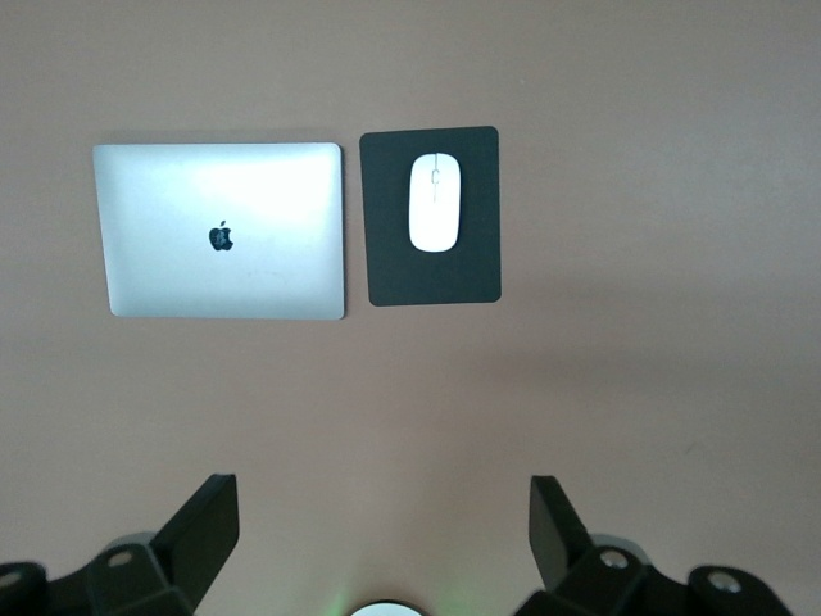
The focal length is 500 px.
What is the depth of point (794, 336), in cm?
61.3
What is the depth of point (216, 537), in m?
0.135
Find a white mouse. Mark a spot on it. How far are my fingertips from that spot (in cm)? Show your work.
Where the fingertips would meet: pixel (383, 501), depth: about 16.4 cm
White mouse: pixel (434, 198), depth: about 58.3 cm
Ahead = object depth - fingertip depth = 58.3 - 16.4 = 41.9 cm
Right of the fingertips: about 3.3 cm
Down from the fingertips: about -19.7 cm
Straight-line distance = sqrt(ahead^2 + right^2 + down^2) = sqrt(41.9^2 + 3.3^2 + (-19.7)^2) = 46.4 cm
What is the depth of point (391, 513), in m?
0.680
